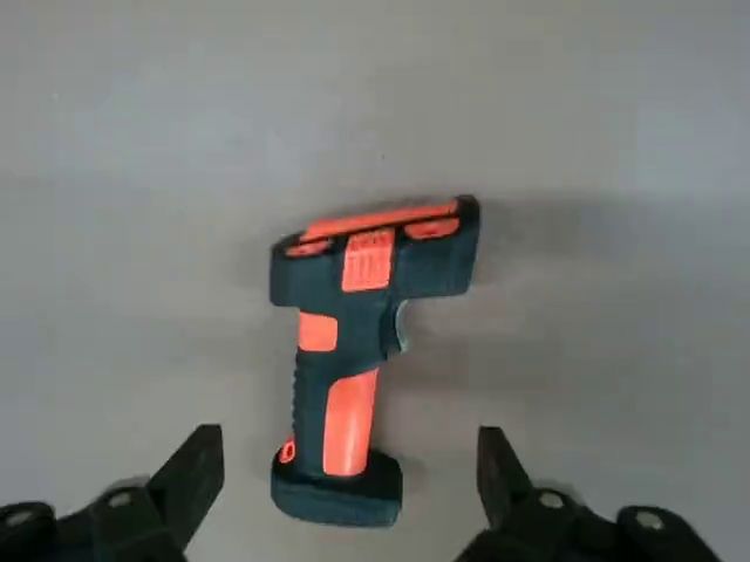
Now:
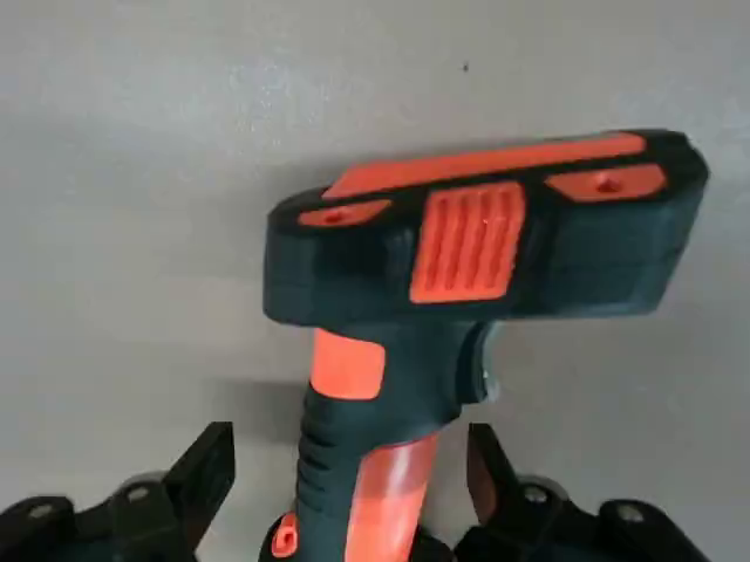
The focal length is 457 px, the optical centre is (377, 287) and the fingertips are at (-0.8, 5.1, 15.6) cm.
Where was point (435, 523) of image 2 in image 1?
[382, 443]
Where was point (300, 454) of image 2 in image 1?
[295, 392]
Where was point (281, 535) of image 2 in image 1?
[285, 449]
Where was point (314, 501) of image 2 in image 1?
[302, 418]
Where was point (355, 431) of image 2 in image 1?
[324, 369]
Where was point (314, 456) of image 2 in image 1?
[302, 387]
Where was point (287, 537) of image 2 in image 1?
[289, 449]
